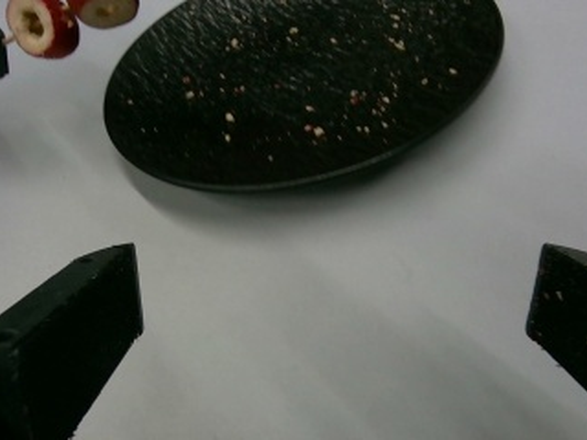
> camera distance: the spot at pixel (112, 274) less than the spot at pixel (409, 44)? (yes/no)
Yes
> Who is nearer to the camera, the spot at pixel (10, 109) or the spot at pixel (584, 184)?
The spot at pixel (584, 184) is closer.
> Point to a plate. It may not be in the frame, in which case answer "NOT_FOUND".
(303, 83)
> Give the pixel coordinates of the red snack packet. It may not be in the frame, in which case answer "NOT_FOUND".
NOT_FOUND
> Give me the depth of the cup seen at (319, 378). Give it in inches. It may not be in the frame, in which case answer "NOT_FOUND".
NOT_FOUND
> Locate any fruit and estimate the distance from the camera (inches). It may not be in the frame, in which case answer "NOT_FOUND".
(46, 28), 7.0 inches
